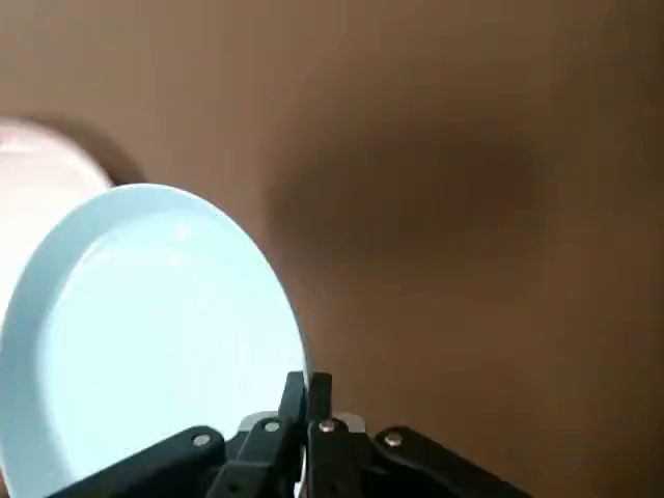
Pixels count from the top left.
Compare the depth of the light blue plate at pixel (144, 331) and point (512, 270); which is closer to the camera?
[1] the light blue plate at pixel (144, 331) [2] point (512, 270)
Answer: [1]
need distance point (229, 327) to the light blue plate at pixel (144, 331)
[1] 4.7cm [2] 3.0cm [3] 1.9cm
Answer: [1]
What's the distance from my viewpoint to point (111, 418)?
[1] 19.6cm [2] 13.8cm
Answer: [1]
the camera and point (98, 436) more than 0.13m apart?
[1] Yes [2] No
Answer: [1]
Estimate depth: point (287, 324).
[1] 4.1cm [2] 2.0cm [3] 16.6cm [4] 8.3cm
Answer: [3]
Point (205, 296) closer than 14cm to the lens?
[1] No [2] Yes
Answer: [1]
